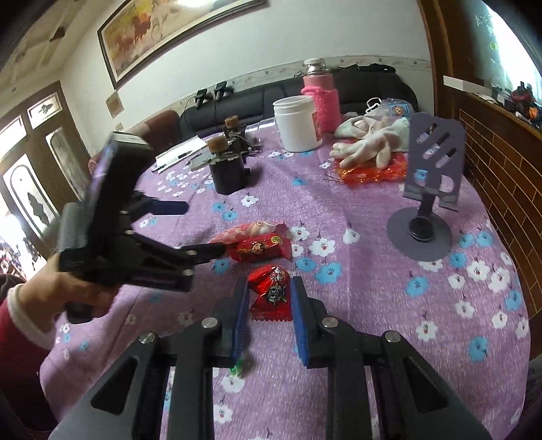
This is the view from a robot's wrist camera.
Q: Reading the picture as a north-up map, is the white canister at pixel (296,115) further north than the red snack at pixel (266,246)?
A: Yes
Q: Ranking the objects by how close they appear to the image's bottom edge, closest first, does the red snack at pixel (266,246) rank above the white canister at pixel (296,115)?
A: Yes
